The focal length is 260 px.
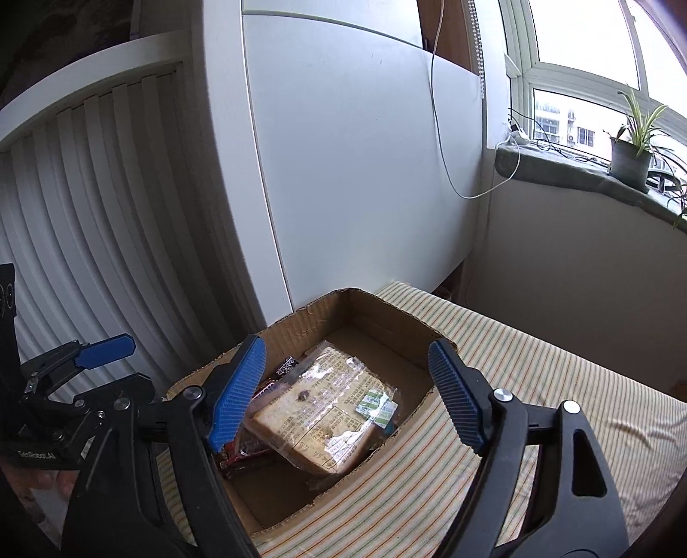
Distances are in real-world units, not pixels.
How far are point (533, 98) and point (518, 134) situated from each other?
0.536 m

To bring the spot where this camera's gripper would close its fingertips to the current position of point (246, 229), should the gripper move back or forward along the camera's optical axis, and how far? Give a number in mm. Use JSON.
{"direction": "forward", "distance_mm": 93}

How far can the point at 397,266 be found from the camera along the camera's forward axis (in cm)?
45.3

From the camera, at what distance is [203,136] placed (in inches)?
7.24

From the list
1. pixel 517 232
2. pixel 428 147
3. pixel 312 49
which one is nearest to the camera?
pixel 312 49

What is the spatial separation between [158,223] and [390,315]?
30.8 cm

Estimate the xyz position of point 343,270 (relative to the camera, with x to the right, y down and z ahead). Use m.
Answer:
(-0.002, -0.001, 0.351)

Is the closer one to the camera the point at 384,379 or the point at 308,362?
the point at 308,362

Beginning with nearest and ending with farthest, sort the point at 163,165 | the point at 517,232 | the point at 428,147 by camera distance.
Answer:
the point at 163,165 → the point at 428,147 → the point at 517,232

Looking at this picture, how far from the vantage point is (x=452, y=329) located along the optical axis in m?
0.330

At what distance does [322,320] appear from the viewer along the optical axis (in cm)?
32.4

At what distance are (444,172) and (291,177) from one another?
0.348m

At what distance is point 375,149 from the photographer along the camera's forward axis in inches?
12.42

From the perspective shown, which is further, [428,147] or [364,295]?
[428,147]

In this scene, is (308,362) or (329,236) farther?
(329,236)

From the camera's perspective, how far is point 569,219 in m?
0.476

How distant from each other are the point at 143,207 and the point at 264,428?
281 millimetres

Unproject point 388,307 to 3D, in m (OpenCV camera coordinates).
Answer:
(0.049, 0.040, 0.292)

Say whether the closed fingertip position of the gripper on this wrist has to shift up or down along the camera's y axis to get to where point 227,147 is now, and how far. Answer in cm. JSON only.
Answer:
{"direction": "up", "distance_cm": 13.7}

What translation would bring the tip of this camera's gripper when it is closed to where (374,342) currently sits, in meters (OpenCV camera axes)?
(0.036, 0.053, 0.194)

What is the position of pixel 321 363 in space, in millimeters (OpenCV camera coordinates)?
(-21, 82, 226)

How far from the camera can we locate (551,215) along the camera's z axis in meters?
0.512

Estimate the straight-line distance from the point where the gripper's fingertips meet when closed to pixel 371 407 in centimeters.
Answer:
10.1

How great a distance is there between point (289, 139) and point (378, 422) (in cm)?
26.3

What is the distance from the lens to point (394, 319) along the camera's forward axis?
0.293 metres

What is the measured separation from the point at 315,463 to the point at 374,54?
0.426 metres

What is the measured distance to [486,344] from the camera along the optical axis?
0.297 metres
